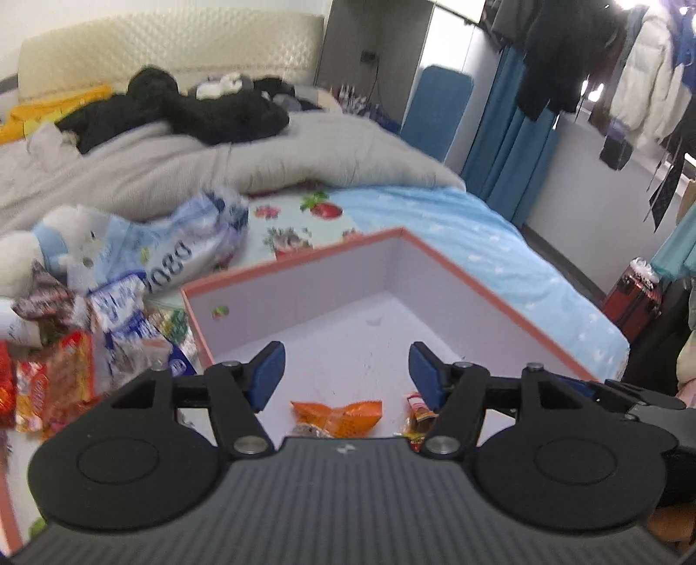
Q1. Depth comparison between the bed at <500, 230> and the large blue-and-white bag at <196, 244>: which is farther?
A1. It would be the bed.

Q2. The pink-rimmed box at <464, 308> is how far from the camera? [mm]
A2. I'd estimate 400 mm.

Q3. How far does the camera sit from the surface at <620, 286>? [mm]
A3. Looks like 1148 mm.

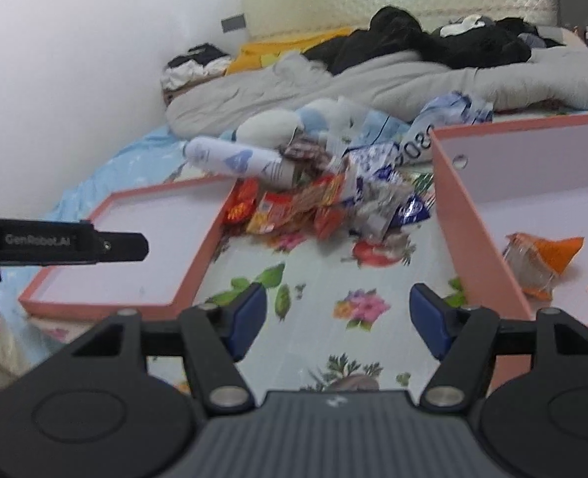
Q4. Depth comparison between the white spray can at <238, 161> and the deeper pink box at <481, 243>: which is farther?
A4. It would be the white spray can.

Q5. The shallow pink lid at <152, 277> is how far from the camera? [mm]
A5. I'd estimate 504 mm.

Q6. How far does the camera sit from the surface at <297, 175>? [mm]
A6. Looks like 603 mm.

